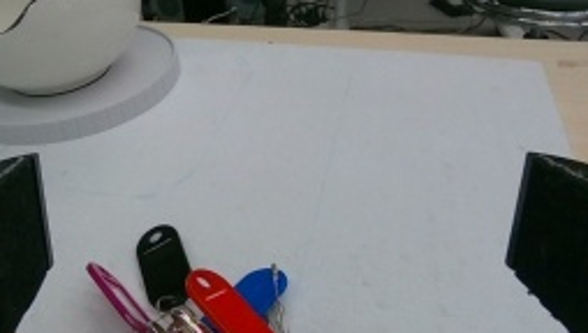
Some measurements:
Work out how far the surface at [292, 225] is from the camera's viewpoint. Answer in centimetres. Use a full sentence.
The distance from the camera to the surface at [292, 225] is 24.4 centimeters.
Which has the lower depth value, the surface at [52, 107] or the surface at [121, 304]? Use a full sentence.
Between the surface at [52, 107] and the surface at [121, 304], the one closer to the camera is the surface at [121, 304].
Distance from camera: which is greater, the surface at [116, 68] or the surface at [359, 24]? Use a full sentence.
Seen from the camera, of the surface at [116, 68] and the surface at [359, 24] the further one is the surface at [359, 24].
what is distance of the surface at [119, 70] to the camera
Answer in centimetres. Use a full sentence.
The scene depth at the surface at [119, 70] is 34.7 centimeters.
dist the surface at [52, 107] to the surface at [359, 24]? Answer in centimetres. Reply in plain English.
Straight-line distance, the surface at [52, 107] to the surface at [359, 24]: 182.9 centimeters.
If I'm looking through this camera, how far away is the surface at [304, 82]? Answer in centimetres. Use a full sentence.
Relative to the camera, the surface at [304, 82] sits at a depth of 35.7 centimeters.
